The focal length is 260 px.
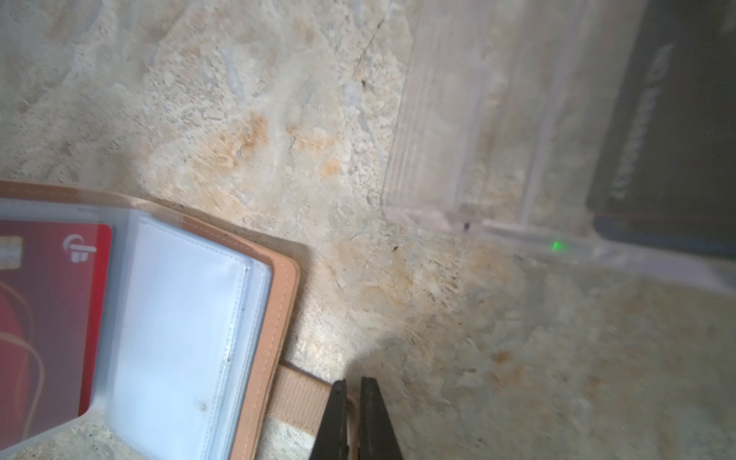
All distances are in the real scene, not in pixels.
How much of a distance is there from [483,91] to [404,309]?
0.071 meters

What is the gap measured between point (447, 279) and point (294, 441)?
0.288 feet

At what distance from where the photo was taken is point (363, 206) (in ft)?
0.305

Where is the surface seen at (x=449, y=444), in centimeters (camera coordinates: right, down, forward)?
(3.4, 6.5, 9.2)

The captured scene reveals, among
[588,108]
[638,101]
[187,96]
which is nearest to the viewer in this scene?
[638,101]

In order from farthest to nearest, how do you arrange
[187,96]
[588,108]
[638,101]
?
1. [187,96]
2. [588,108]
3. [638,101]

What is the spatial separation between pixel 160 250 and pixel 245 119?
6.5cm

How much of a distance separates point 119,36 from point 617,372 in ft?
0.729

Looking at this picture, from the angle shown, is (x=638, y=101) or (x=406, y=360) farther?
(x=406, y=360)

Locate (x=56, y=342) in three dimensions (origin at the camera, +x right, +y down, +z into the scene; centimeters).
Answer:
(-12.5, 3.6, 10.8)

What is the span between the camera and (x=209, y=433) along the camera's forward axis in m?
0.112

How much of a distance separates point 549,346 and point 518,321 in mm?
11

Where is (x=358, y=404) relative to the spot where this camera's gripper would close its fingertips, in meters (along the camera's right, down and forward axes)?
(0.002, 0.006, 0.004)

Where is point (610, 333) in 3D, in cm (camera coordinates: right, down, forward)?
(7.7, 2.4, 7.7)

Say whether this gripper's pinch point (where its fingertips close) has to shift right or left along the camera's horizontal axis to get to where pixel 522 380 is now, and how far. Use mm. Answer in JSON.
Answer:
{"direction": "right", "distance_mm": 56}

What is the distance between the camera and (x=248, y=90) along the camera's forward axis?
0.330 ft

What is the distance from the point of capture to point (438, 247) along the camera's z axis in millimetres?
88

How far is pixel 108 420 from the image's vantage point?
13.1 centimetres

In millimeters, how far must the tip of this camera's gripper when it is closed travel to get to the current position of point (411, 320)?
34

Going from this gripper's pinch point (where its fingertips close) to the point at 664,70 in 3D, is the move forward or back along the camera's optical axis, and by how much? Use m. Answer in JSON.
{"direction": "back", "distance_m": 0.044}

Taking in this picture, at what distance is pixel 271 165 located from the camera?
0.101 m

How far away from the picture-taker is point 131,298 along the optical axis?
0.118 meters

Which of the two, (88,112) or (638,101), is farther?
(88,112)

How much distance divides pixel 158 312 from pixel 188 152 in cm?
6.7

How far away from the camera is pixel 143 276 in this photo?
0.115 meters

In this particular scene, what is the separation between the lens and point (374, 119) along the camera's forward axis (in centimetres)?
9.0

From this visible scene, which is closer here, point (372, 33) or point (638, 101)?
point (638, 101)
